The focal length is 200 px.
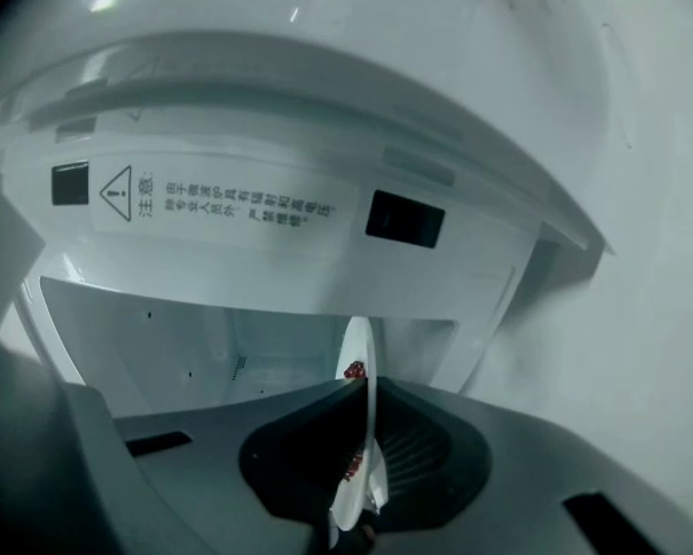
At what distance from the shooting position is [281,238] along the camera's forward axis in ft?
0.168

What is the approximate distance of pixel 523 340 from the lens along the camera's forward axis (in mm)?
73

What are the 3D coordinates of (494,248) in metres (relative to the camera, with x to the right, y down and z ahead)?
(0.053, -0.011, 0.061)

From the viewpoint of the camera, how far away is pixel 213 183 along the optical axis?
0.043 m

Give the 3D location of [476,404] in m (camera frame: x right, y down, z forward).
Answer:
(0.051, 0.052, 0.063)

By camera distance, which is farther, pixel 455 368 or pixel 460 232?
pixel 455 368

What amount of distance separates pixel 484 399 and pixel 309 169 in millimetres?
132

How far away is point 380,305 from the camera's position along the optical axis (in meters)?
0.063

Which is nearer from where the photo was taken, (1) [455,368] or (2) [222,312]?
(1) [455,368]

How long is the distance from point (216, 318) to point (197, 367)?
7.6 cm

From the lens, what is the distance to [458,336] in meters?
0.076

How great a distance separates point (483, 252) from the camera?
0.061m

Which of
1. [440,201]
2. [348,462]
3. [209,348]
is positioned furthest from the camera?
[209,348]

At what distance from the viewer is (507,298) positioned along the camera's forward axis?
0.072 meters

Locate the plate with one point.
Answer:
(357, 348)

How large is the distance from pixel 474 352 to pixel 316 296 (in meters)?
0.081

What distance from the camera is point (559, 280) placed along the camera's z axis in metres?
0.060

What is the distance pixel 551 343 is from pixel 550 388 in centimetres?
2.0
